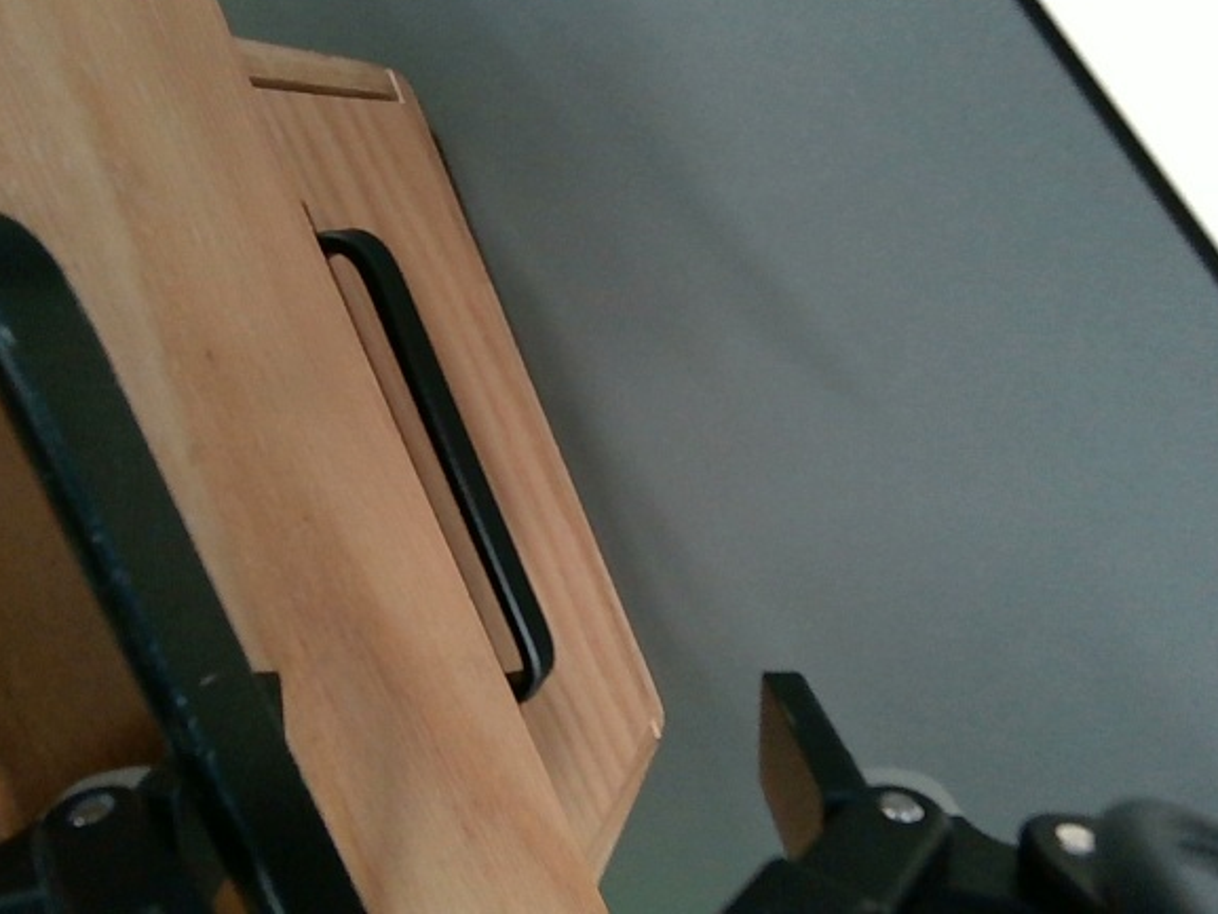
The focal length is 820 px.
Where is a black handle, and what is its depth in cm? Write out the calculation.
Location: (368, 254)
Edges: (348, 230), (543, 680)
Size in the image = √((543 - 348)² + (680 - 230)²) = 490 px
True size ≈ 16.2 cm
Distance from the camera = focal length · true size / size in the image = 820 · 16.2 / 490 = 27.1 cm
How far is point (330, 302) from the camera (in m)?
0.201
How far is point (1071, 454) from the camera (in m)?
0.311
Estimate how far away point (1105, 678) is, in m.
0.329
